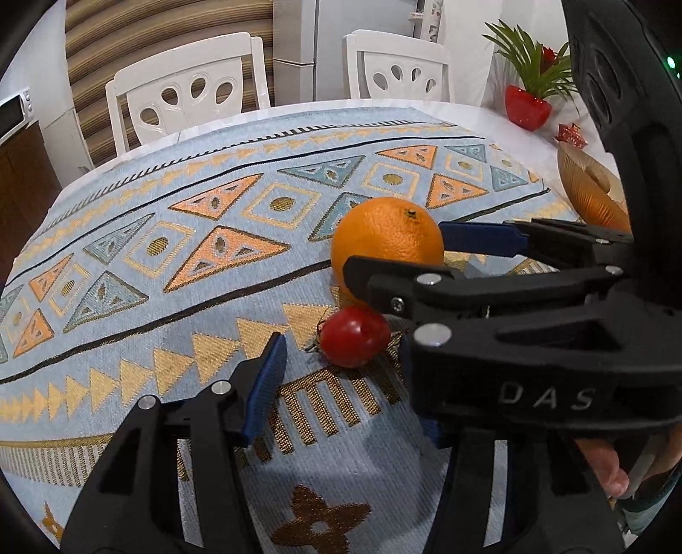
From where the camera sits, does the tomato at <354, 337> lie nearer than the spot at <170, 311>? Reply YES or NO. YES.
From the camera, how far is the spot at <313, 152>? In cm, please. 24.0
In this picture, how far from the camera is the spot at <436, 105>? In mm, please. 505
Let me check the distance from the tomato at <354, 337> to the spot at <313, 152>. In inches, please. 7.9
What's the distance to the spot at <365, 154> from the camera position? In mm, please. 244
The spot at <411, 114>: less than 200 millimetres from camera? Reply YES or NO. NO.
